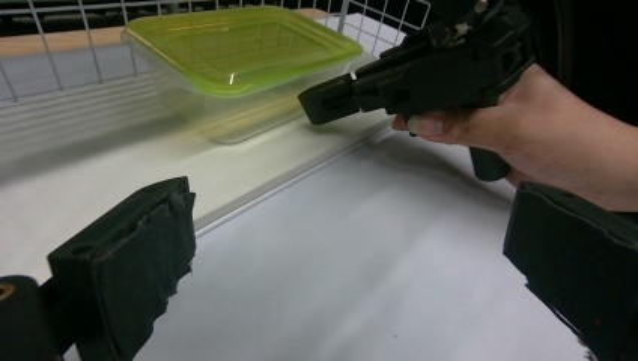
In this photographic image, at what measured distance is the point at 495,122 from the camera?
18.9cm

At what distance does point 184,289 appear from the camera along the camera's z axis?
15.8cm

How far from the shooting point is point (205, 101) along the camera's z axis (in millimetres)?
204

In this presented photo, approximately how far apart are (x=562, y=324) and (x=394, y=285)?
9.8 cm

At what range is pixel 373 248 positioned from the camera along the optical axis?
19.8cm

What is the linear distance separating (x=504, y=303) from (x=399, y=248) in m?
0.066

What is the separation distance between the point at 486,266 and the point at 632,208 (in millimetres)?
90

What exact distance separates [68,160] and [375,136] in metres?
0.219

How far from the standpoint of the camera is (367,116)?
285 millimetres

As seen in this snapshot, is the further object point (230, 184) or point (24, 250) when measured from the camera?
point (230, 184)

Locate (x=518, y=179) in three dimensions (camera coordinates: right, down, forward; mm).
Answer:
(138, -1, 225)

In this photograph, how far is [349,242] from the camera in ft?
0.649

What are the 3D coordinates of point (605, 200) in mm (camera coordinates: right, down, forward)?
(170, 12, 193)

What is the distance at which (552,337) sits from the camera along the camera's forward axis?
17.6cm

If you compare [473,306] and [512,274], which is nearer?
[473,306]

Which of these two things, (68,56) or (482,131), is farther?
(68,56)

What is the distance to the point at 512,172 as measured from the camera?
226 millimetres
